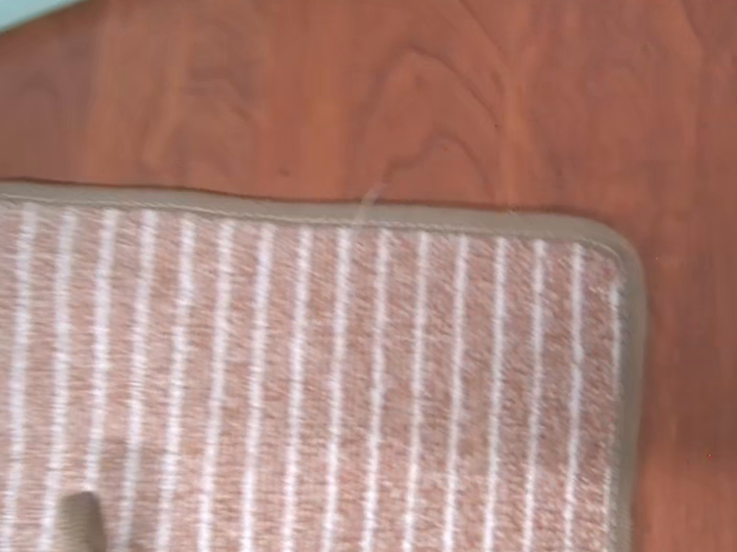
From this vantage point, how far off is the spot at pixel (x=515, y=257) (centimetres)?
That's 22.2 cm.
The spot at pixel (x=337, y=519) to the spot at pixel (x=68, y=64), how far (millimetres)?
I get 180 mm.
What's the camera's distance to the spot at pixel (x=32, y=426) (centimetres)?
Somewhere near 23.9 cm.
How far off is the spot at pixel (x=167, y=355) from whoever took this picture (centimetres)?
It's 23.6 cm away.
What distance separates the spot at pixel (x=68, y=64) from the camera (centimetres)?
Depth: 26.7 cm.
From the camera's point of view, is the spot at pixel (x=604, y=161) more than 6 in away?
yes
